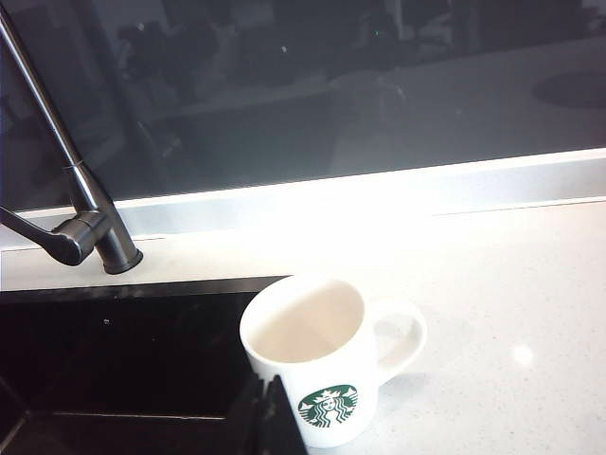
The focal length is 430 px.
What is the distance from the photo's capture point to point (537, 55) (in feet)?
1.373

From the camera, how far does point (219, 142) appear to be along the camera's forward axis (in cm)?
52.4

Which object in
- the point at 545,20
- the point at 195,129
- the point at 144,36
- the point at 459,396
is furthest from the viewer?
the point at 195,129

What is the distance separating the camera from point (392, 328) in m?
0.376

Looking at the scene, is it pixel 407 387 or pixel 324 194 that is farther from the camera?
pixel 324 194

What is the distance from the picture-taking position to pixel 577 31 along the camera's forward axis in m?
0.401

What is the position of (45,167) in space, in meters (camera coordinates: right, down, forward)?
(-0.356, -0.080, 0.587)

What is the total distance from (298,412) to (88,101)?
44.8 cm

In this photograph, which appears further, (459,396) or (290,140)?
(290,140)

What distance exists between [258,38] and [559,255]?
0.367 m

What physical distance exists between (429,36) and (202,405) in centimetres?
45.1

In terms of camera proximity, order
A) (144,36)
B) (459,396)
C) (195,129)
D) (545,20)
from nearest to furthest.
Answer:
(459,396) → (545,20) → (144,36) → (195,129)

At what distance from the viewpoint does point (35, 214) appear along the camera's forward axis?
0.624m

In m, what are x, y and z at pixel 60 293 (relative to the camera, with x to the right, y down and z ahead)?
(-0.299, 0.081, 0.522)

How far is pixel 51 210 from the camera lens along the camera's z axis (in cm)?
61.9

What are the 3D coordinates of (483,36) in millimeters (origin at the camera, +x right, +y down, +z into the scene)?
(168, -182, 416)

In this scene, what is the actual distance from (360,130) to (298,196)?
0.359 feet

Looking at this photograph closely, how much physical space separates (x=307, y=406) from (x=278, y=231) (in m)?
0.305

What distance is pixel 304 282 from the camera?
317 mm

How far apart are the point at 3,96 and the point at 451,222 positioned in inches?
22.31

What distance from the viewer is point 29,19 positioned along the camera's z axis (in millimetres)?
475

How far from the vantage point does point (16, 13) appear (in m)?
0.472
